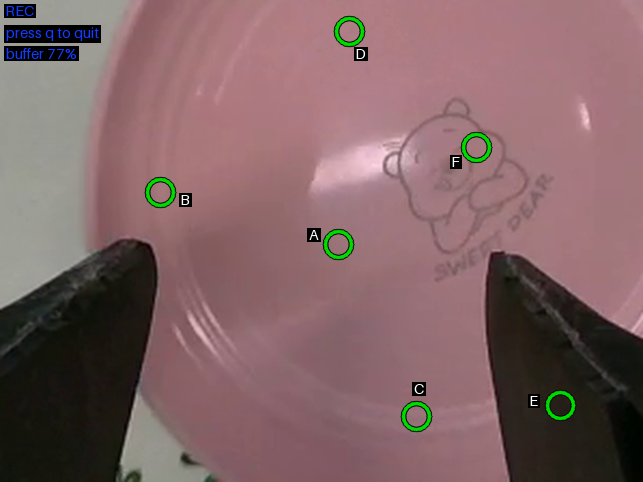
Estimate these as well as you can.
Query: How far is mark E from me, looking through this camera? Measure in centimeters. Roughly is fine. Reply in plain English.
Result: It's about 9 cm away.
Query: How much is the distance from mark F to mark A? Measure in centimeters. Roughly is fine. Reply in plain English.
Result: Straight line: 5 cm.
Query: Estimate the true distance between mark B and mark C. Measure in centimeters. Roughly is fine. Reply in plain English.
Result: ~9 cm
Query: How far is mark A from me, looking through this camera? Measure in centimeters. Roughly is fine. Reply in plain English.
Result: Looks like 23 cm.
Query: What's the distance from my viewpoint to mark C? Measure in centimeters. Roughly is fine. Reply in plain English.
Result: About 24 cm from the camera.
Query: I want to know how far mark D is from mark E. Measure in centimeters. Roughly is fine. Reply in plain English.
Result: I get 15 cm.
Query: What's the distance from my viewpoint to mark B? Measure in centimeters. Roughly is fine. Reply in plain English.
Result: Maybe 22 cm.
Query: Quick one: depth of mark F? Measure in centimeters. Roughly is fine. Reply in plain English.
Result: It's roughly 24 cm from the lens.
